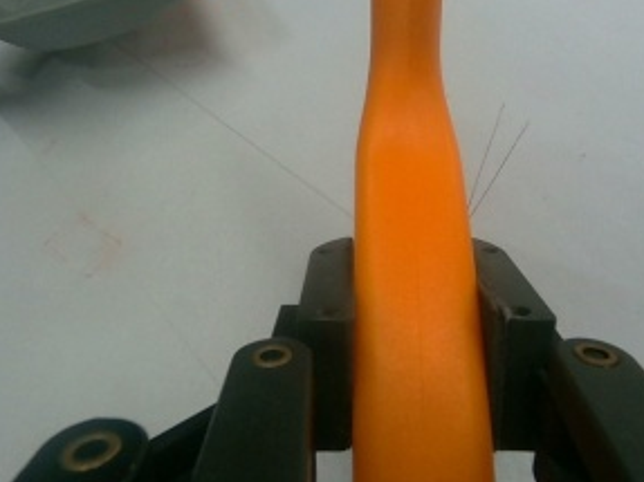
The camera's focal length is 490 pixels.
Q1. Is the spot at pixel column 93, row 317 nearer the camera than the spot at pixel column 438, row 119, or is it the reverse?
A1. the spot at pixel column 438, row 119

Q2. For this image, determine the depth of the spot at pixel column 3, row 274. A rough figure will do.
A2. ~27 centimetres

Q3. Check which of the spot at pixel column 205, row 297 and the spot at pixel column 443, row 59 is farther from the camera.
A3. the spot at pixel column 443, row 59

